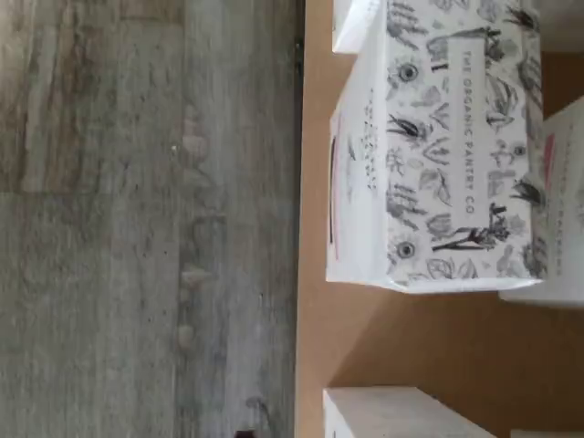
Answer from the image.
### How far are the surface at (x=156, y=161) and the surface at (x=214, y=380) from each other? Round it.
7 inches

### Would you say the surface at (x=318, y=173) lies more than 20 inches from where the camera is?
no

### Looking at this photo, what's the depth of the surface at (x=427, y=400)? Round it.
13 inches

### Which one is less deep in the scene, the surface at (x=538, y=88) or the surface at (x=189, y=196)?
the surface at (x=538, y=88)

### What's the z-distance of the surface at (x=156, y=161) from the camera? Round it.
18 inches

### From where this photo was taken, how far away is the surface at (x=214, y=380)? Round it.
18 inches

